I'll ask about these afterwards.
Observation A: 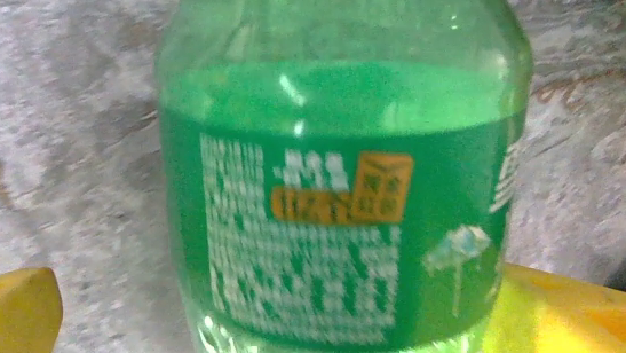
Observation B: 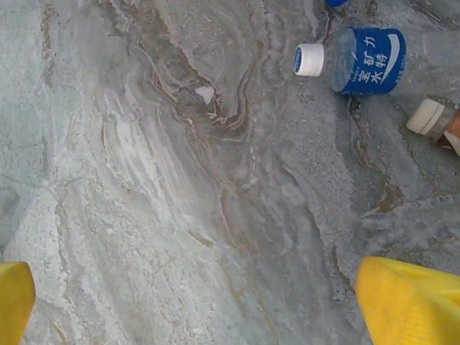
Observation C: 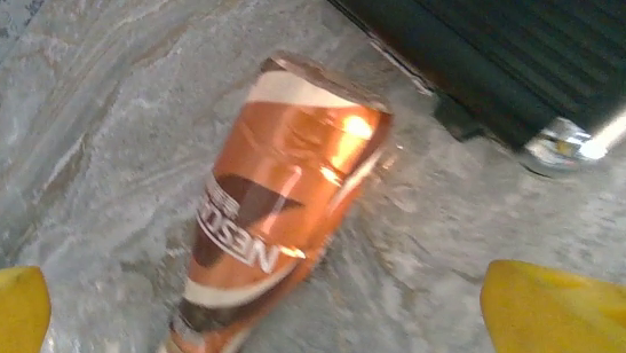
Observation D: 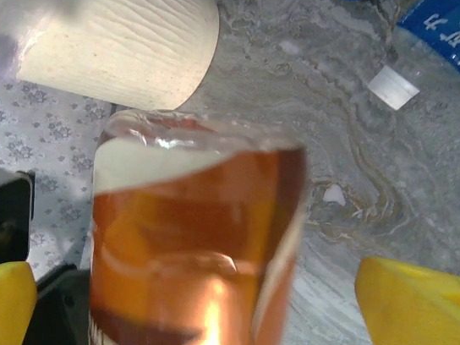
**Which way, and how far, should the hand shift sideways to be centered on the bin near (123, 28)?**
81 millimeters left, approximately.

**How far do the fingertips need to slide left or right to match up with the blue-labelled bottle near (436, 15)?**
Just about 157 millimeters right.

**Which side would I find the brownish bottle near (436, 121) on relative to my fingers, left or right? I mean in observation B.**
Pretty sure it's right.

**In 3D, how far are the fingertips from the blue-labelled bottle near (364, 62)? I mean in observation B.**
I estimate 275 millimeters.

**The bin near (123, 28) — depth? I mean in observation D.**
Approximately 391 millimeters.

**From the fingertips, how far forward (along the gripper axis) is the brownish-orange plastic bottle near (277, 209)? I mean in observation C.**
64 millimeters in the pointing direction.

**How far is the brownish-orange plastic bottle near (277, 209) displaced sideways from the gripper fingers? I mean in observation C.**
5 millimeters right, approximately.

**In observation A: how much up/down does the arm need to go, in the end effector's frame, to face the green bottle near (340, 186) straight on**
Estimate: 40 millimeters up.

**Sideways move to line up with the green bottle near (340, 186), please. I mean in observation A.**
9 millimeters right, roughly.

